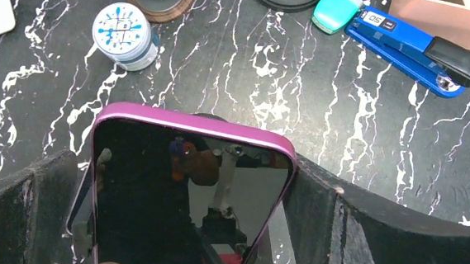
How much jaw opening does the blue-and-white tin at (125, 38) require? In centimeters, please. 6.0
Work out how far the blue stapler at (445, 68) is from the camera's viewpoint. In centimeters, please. 38.1
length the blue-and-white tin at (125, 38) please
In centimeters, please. 8.6
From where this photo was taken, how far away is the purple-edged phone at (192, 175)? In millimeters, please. 128
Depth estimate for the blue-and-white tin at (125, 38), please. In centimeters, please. 40.4
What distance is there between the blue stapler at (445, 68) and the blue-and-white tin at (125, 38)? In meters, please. 0.350
